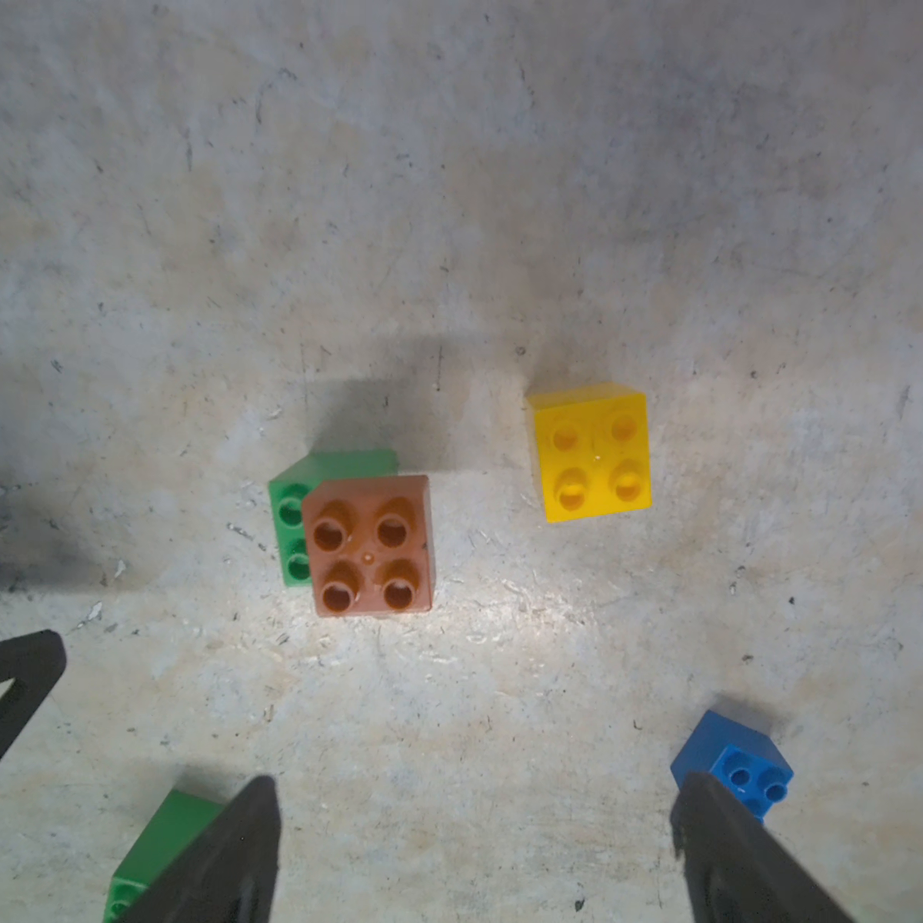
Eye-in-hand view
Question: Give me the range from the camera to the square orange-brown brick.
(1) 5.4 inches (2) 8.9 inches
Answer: (1)

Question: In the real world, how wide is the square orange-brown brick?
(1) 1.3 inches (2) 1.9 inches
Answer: (1)

